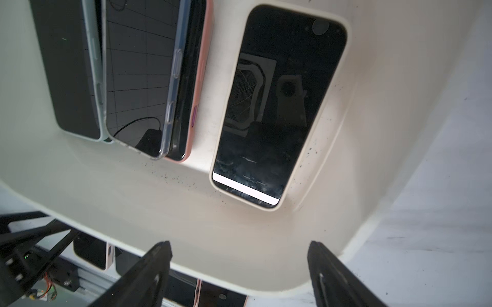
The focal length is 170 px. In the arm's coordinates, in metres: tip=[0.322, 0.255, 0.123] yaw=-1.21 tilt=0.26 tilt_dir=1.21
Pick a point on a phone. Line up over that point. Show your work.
Phone: pixel (296, 43)
Spot straight below the gripper: (256, 187)
Error right in the image ≈ 0.026 m
Error up in the image ≈ 0.110 m
Image right, in the arm's axes = (cos(yaw), sin(yaw)) = (cos(-1.21), sin(-1.21)) = (0.353, -0.936)
Image up, in the arm's axes = (-sin(yaw), cos(yaw)) = (0.936, 0.353)
Move = error right × image right + error up × image up = 0.026 × (0.353, -0.936) + 0.110 × (0.936, 0.353) = (0.112, 0.014) m
Target = tip + move = (0.322, 0.255) + (0.112, 0.014) = (0.434, 0.269) m
Length of the move = √(0.112² + 0.014²) = 0.113 m
Lined up to begin with (within 0.02 m)? 0.113 ≥ 0.02, so no
